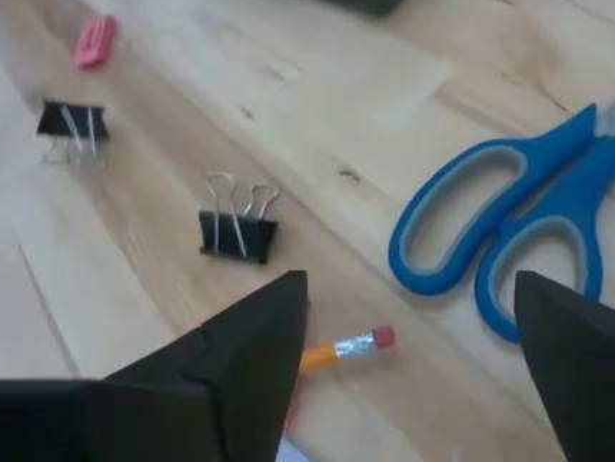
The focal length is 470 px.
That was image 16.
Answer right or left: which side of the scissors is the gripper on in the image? left
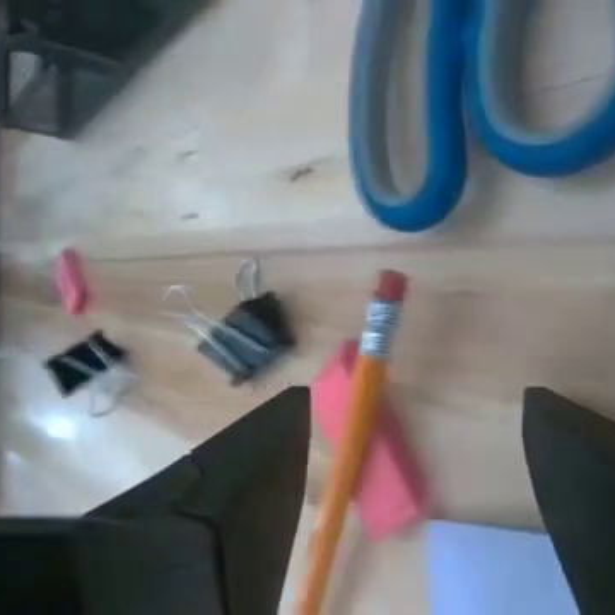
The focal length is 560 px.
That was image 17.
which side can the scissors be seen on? right
